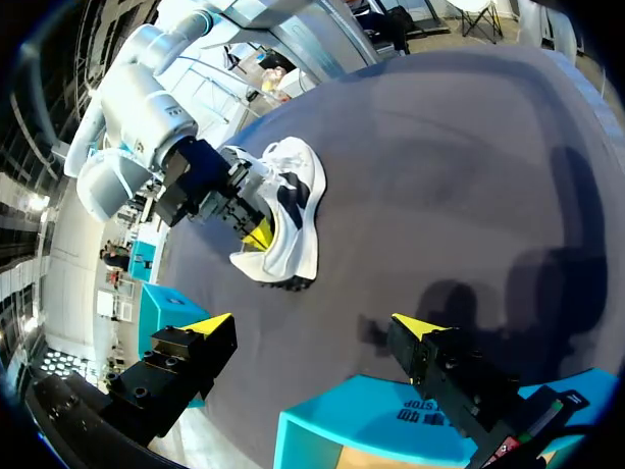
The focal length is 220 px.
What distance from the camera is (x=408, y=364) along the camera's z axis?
73 millimetres

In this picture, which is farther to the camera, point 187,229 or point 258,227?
point 187,229

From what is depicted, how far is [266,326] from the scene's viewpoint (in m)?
0.36

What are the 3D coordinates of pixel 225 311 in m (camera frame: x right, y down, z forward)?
(-0.198, 0.176, 0.444)

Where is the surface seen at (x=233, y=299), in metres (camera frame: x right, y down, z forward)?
(-0.172, 0.142, 0.436)

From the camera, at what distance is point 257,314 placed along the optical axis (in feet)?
1.24

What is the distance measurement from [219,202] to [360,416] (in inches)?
11.22

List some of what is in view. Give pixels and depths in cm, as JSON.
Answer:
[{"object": "white shoe", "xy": [294, 190], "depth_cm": 32.6}, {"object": "teal box", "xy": [346, 419], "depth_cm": 12.4}]

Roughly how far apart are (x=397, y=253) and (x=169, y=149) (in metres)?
0.32

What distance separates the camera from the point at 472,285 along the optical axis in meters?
0.19

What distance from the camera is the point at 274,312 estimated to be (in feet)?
1.16

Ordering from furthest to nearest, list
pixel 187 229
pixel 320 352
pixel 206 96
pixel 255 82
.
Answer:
1. pixel 206 96
2. pixel 255 82
3. pixel 187 229
4. pixel 320 352

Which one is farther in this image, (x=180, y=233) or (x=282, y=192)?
(x=180, y=233)

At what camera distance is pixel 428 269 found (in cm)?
23.0

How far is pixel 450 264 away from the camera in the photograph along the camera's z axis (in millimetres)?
215

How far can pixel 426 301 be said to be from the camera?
0.720 ft

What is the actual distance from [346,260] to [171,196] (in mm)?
241

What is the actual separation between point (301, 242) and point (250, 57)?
3.05 metres
